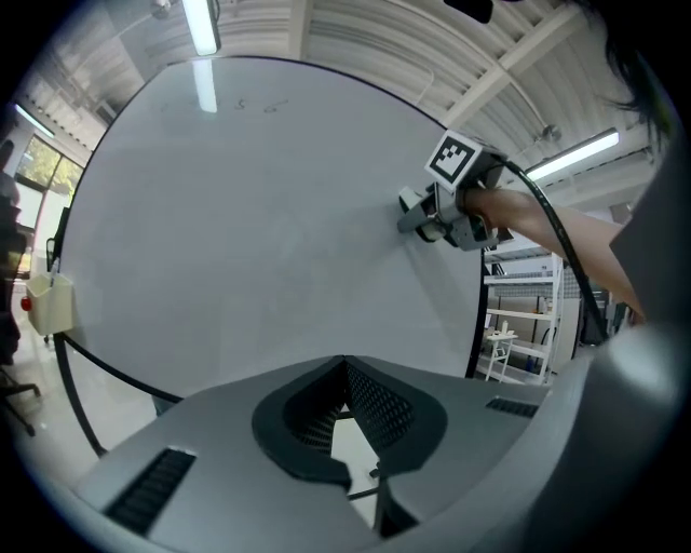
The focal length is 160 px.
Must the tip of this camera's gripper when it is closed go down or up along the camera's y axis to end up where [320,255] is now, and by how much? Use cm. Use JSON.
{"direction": "up", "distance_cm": 8.7}

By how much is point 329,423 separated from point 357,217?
0.29m

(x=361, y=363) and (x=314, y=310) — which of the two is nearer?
(x=361, y=363)

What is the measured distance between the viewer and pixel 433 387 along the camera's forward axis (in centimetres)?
6.1

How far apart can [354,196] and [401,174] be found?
0.482ft

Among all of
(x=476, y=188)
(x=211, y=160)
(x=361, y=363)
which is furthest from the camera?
(x=211, y=160)

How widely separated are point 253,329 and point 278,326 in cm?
3.9

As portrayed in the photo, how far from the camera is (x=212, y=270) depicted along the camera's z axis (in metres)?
0.21

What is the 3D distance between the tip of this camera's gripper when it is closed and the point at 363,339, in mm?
183

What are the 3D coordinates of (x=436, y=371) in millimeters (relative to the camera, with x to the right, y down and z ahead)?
(230, 238, 341)

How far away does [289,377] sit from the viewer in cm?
7.6

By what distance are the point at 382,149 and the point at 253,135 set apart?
28.0 cm

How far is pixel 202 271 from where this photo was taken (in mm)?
201

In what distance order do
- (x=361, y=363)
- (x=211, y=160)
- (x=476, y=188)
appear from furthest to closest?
(x=211, y=160) → (x=476, y=188) → (x=361, y=363)

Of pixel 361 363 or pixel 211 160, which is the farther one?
pixel 211 160

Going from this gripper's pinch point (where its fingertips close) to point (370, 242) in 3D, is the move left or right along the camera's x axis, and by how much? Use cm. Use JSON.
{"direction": "right", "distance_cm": 4.0}

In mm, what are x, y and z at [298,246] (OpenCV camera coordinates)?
(-74, -46, 252)

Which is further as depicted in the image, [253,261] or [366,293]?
[366,293]

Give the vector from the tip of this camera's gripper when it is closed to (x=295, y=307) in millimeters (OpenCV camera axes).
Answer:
(-85, -4, 136)

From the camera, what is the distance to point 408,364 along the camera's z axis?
0.31 meters

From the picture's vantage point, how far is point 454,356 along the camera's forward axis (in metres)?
0.36

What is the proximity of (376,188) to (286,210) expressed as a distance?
184 millimetres

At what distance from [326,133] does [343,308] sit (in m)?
0.36

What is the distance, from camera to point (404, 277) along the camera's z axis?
1.035 feet

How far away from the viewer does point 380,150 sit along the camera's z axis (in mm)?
318

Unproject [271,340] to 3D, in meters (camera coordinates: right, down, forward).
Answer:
(-0.114, 0.101, 0.231)

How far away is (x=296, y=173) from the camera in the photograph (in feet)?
0.83
